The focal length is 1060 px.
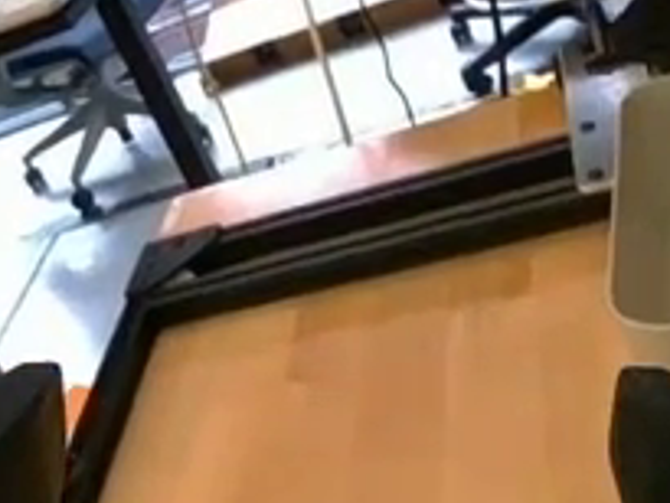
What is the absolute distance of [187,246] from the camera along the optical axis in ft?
2.357

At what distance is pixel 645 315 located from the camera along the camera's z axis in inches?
19.44

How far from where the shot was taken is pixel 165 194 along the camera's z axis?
2.903 meters

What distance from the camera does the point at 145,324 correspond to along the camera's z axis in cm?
67.4

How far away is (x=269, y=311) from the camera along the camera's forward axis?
65.2 centimetres

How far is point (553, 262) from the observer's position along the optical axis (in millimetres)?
592

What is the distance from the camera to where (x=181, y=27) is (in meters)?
3.115

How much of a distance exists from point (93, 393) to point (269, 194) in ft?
0.697

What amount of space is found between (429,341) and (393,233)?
95mm

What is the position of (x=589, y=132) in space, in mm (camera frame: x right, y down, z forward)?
(146, -70, 638)

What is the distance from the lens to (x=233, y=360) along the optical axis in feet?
2.045

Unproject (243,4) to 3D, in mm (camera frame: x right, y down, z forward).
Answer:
(-283, -744, 3166)

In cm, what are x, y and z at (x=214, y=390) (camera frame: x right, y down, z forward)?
(-7.1, 8.0, 60.9)

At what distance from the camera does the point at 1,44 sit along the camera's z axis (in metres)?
1.884

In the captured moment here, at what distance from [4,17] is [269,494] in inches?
61.86

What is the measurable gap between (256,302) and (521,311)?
17.5cm
